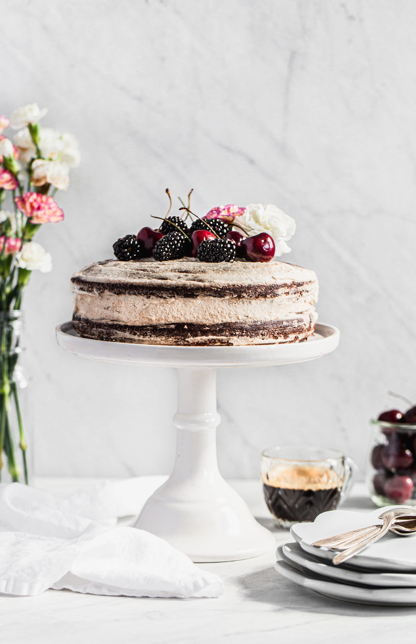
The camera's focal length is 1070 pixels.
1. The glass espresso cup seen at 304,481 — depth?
94.0 cm
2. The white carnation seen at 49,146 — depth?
103.3 cm
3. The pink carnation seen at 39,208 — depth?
99.8 cm
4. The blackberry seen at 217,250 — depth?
81.1 cm
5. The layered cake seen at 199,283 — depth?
78.3 cm
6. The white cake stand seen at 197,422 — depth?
85.8 cm
